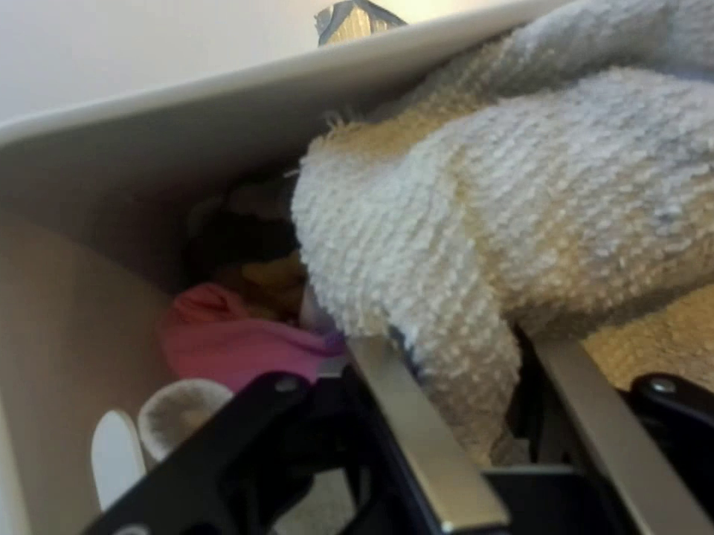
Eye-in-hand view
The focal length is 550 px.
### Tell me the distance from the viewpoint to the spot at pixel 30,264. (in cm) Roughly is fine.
17 centimetres

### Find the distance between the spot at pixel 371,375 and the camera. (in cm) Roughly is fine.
11 centimetres

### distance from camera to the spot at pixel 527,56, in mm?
131 millimetres

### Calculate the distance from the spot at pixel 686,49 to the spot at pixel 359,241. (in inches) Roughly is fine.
3 inches

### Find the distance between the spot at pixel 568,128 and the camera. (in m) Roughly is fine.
0.13 metres

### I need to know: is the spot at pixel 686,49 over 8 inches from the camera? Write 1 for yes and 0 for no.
0

